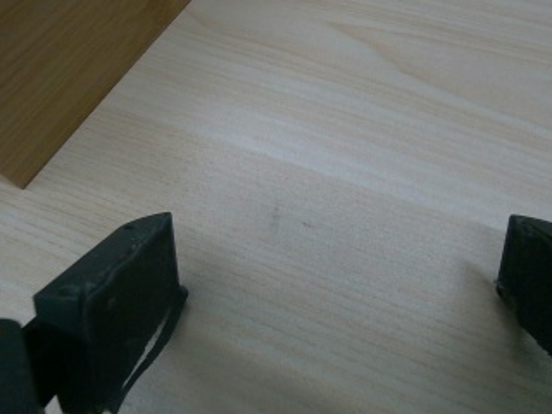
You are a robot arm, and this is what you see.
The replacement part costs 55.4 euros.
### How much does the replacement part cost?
The replacement part costs 55.4 euros.

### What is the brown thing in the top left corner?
Something wooden with a straight edge.

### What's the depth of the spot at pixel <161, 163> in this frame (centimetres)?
12 centimetres

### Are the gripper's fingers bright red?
No, they're black.

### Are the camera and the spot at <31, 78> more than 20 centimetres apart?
no

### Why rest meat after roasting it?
Resting helps the meat keep its juices when it is cut.

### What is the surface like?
It is a pale surface with a wood-grain pattern.

